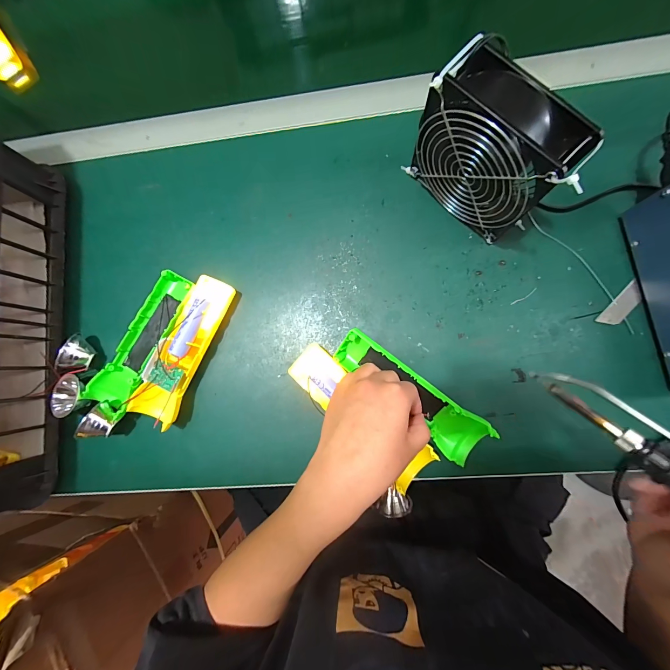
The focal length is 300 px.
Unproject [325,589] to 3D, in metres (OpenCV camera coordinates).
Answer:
(-0.008, 0.195, 0.231)

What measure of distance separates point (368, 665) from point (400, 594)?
0.212 ft

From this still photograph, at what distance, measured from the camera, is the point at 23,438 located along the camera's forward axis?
335mm

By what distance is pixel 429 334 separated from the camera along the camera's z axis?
0.319 m

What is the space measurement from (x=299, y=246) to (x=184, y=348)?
166 mm

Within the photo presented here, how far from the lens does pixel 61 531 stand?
1.613 feet

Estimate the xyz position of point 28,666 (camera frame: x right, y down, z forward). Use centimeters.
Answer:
(-32.5, 35.1, 32.0)

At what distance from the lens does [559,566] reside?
883 millimetres

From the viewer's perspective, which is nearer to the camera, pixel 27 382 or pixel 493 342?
pixel 493 342

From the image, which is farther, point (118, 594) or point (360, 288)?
point (118, 594)

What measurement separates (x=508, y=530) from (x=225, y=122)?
57.7cm

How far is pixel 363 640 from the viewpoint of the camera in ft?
0.627

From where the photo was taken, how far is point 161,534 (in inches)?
22.45

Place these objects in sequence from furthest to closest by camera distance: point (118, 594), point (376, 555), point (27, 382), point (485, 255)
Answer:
1. point (118, 594)
2. point (27, 382)
3. point (485, 255)
4. point (376, 555)

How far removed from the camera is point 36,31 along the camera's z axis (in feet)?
2.136

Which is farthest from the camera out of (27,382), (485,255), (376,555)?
(27,382)

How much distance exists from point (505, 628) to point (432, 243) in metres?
0.323

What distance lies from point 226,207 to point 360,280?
0.181 m

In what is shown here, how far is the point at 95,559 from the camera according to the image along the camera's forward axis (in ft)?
1.481

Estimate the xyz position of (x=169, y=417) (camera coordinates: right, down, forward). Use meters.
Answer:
(-0.173, 0.086, 0.314)

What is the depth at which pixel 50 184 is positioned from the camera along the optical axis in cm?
36.2

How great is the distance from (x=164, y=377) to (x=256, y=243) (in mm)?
177

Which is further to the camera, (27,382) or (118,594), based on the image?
(118,594)
